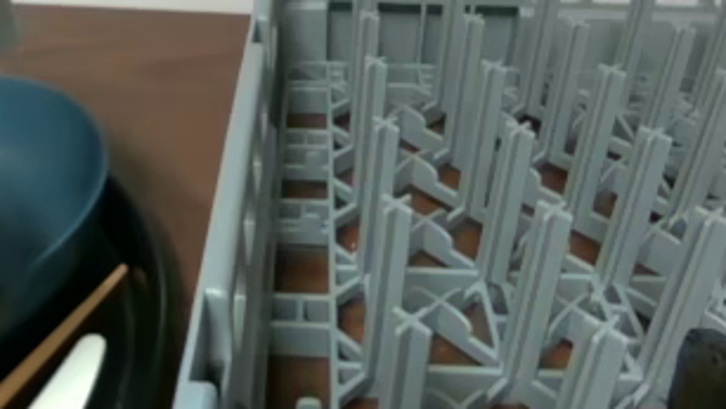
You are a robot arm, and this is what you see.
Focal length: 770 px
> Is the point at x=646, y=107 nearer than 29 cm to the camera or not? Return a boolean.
False
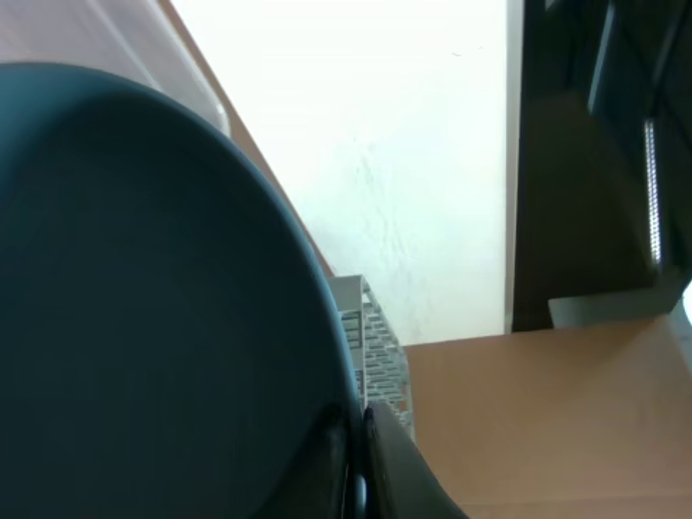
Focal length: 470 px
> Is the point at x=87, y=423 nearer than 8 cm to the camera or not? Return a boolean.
False
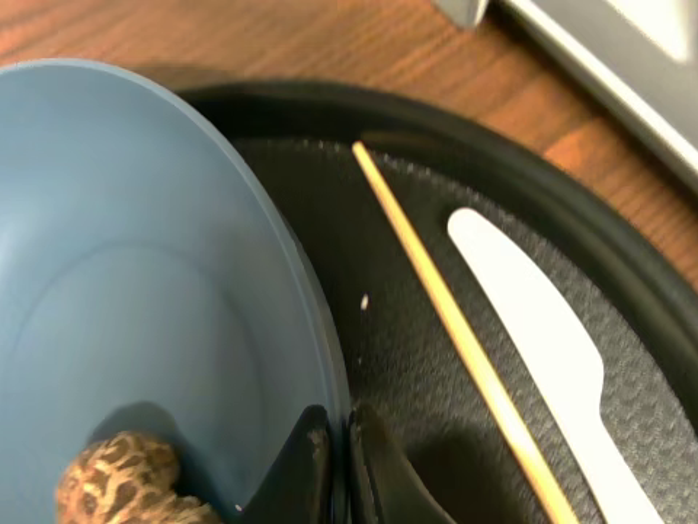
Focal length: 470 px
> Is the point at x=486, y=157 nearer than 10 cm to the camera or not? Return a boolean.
False
